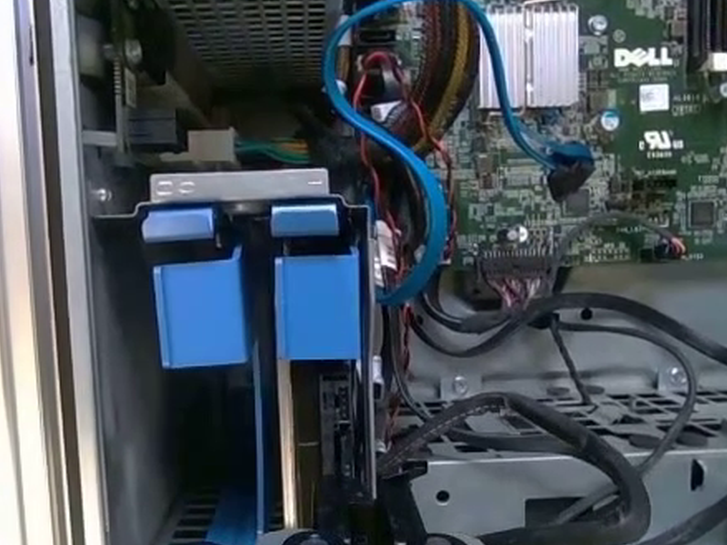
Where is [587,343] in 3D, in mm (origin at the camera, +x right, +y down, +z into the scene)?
(107, 35, 326)

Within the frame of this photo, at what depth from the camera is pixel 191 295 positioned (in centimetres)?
16.0

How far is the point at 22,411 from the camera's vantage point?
304mm

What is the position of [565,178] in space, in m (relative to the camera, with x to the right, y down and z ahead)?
(0.090, -0.042, 0.305)

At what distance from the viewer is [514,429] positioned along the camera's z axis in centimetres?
24.9

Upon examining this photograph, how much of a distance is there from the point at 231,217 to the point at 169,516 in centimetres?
12.3

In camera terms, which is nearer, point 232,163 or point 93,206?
point 93,206

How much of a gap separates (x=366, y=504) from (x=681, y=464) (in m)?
0.148

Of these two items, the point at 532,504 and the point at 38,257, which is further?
the point at 38,257

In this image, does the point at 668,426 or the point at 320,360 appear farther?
the point at 668,426

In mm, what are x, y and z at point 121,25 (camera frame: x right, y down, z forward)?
(-65, -66, 173)

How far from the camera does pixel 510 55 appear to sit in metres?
0.298

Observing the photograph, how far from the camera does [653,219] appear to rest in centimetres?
31.5

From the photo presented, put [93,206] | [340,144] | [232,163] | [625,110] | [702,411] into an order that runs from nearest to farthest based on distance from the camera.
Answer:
[93,206], [232,163], [340,144], [702,411], [625,110]

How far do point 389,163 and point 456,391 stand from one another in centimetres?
12.8

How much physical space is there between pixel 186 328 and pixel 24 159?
0.198 meters

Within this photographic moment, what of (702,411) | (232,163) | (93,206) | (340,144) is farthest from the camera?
(702,411)

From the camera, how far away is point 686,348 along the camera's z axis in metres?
0.328

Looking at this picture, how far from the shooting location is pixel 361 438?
0.569 feet

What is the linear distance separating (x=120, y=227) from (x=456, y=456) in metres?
0.140

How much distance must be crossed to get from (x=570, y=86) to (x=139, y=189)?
0.207 meters

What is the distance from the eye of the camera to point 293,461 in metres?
0.171

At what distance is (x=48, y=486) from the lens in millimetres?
307
